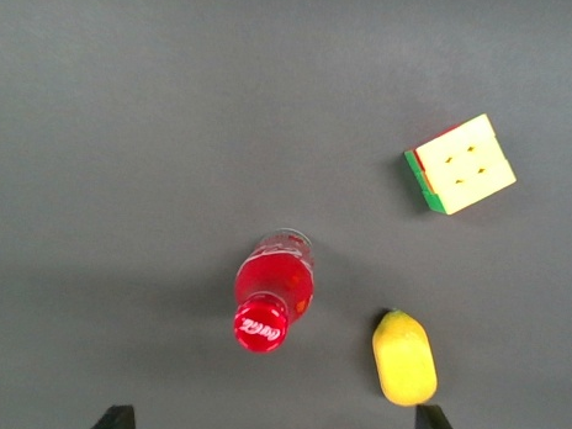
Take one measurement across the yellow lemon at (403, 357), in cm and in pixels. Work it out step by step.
Actual size: about 4.6 cm
Opposite edges: (377, 363), (431, 351)
Size in the image = sqrt((431 - 377)^2 + (363 - 351)^2) = 55 px
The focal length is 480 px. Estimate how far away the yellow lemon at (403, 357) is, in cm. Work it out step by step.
Distance from the camera = focal length * actual size / size in the image = 480 * 4.6 / 55 = 40.1 cm
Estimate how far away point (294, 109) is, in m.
0.41
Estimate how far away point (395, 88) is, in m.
0.40
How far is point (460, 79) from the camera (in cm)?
39.9
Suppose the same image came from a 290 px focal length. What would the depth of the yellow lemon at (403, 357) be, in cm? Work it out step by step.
Distance from the camera = focal length * actual size / size in the image = 290 * 4.6 / 55 = 24.3 cm
